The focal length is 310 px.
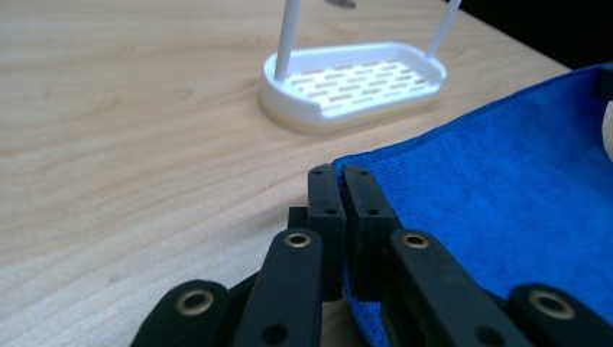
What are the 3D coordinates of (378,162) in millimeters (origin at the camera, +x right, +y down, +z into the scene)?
(40, -6, 177)

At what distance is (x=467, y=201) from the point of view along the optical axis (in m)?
0.20

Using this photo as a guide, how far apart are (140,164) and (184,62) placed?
108 mm

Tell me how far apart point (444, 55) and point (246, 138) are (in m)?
0.29

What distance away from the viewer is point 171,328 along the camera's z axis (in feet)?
0.17

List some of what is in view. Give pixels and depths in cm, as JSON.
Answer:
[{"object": "cloth", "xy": [505, 195], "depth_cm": 20.8}]

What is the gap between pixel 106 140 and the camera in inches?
6.66

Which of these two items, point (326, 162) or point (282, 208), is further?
point (326, 162)

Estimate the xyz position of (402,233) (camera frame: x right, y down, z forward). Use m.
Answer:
(0.023, 0.014, 0.074)

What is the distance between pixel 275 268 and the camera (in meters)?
0.06

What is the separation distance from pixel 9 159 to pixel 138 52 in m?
0.12

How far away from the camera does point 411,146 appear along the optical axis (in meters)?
0.20

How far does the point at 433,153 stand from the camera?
0.20 meters

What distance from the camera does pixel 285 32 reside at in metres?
0.18

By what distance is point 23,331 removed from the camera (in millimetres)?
106

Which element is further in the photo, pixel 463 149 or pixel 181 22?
pixel 181 22

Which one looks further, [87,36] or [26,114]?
[87,36]

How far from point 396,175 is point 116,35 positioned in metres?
0.24
